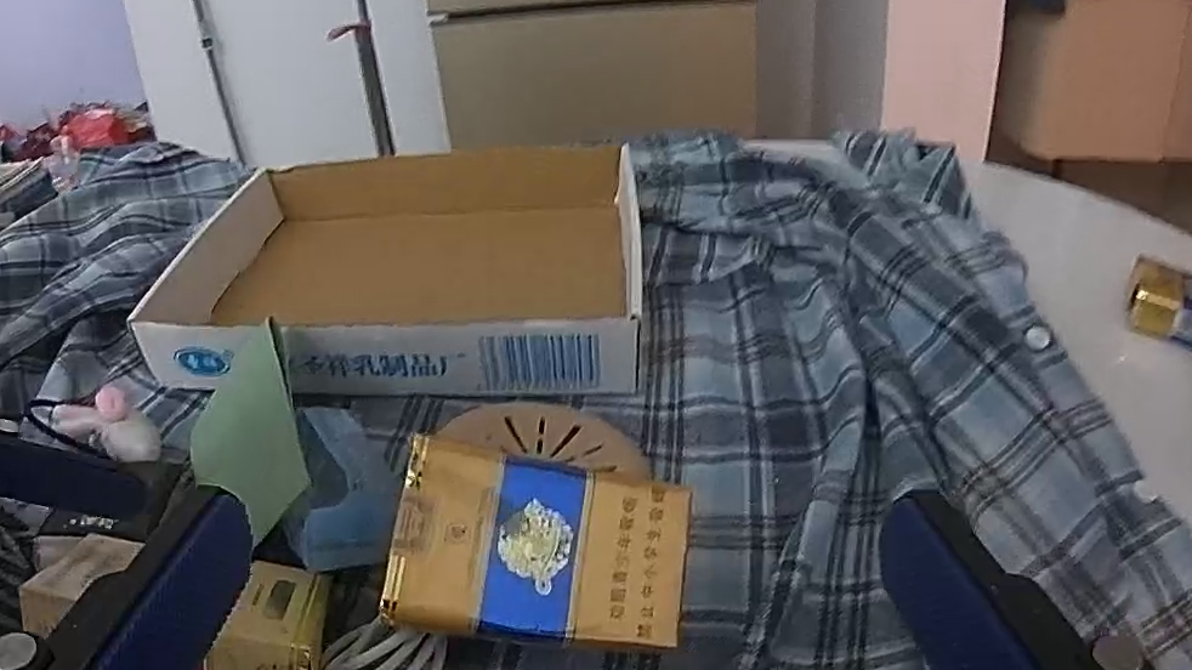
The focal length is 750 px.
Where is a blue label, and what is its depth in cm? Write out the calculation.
Pixel: (539, 509)
Opposite edges: (488, 542), (577, 556)
Span in pixels = sqrt((577 - 488)**2 + (556 - 542)**2) = 90 px
Physical span ~ 2.6 cm
Depth = focal length * physical span / span in pixels = 750 * 2.6 / 90 = 21.7 cm
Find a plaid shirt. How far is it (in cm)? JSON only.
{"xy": [850, 345], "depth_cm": 30.9}
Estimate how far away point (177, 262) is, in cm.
36.3
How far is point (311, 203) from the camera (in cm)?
47.7
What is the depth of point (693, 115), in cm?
119.7
